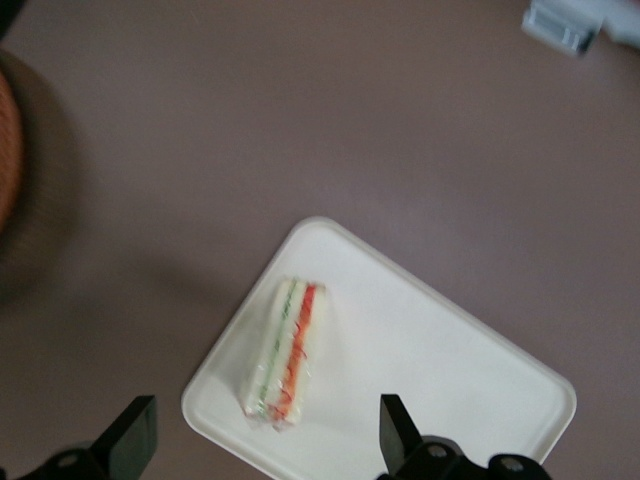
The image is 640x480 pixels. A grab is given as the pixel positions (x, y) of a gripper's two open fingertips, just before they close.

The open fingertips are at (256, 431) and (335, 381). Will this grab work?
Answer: No

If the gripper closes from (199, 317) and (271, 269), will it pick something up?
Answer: No

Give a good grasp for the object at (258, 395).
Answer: [[236, 399], [317, 351]]

